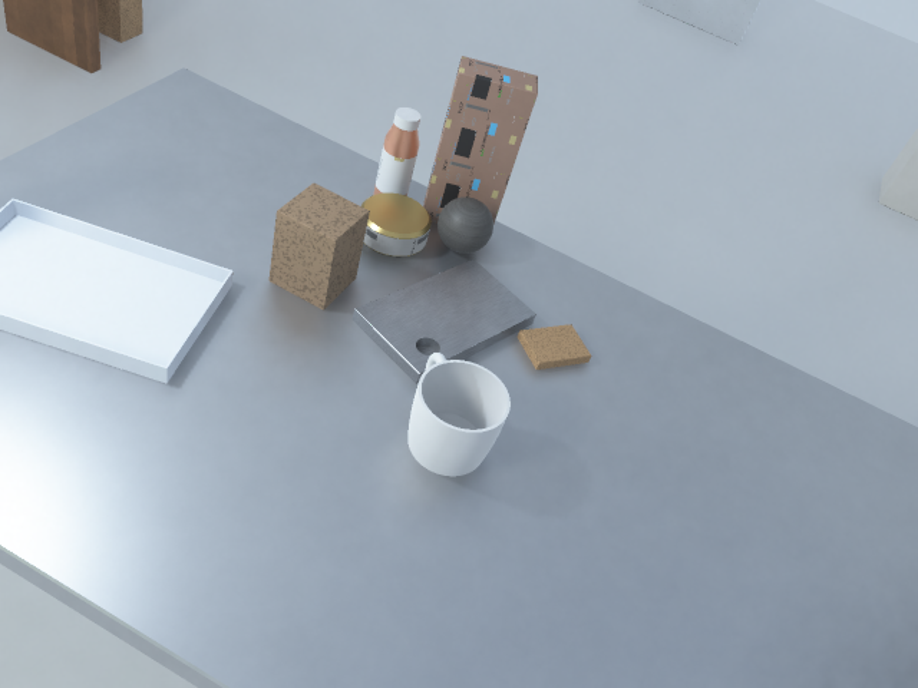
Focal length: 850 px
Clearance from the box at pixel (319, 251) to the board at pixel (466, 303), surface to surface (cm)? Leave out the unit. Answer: 3.1
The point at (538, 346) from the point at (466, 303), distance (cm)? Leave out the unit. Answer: 9.3
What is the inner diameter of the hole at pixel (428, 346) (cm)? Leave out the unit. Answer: 2.6
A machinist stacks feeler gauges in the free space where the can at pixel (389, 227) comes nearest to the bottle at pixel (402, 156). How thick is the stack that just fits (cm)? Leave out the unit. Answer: 1.7
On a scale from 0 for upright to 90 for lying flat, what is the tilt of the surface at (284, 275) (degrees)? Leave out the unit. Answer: 0
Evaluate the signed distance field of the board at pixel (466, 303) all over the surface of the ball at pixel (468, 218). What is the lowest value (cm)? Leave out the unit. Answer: 1.1
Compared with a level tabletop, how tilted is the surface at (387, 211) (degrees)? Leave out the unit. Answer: 0
